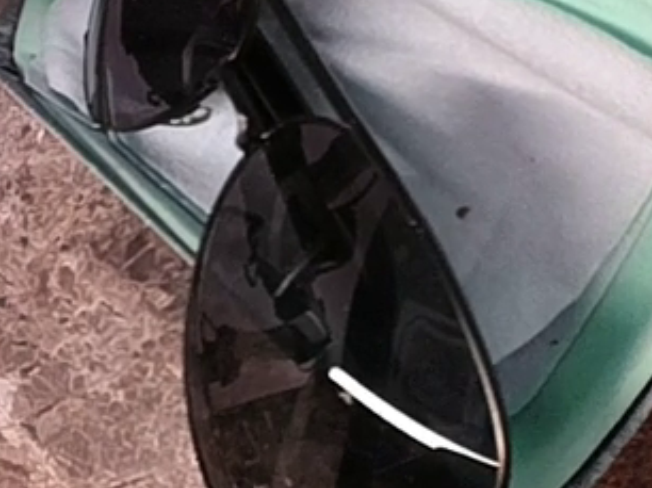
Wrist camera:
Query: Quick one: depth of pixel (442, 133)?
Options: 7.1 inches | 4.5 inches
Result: 4.5 inches
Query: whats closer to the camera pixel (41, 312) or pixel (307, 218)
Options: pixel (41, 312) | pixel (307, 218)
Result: pixel (307, 218)
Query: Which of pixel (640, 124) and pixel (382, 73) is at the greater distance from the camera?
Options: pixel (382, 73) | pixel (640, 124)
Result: pixel (382, 73)
